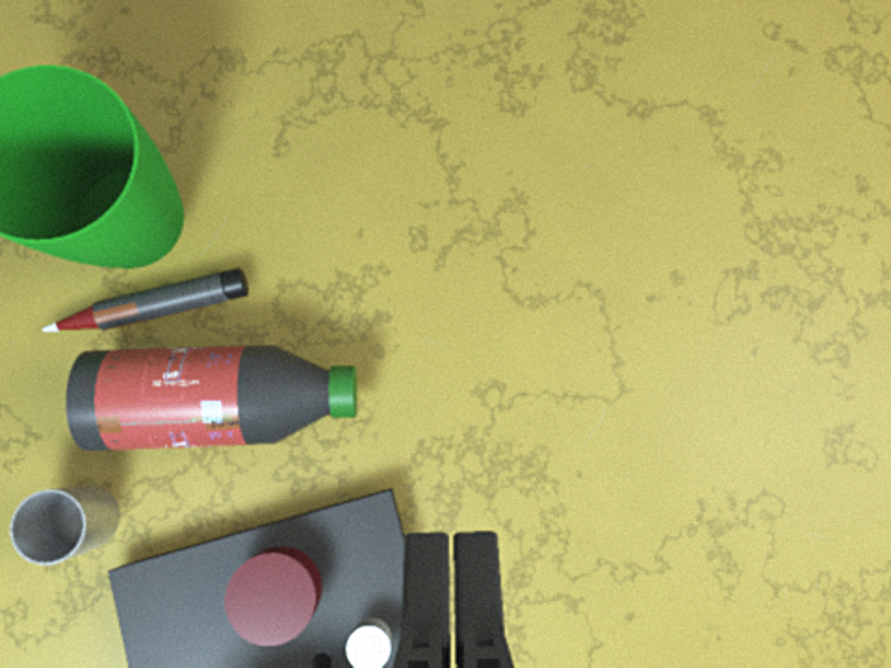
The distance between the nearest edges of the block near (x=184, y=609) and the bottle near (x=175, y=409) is 0.043 m.
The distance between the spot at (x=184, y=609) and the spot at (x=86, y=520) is 0.073 m.
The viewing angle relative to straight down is 8 degrees.
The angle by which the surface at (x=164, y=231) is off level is 81 degrees.
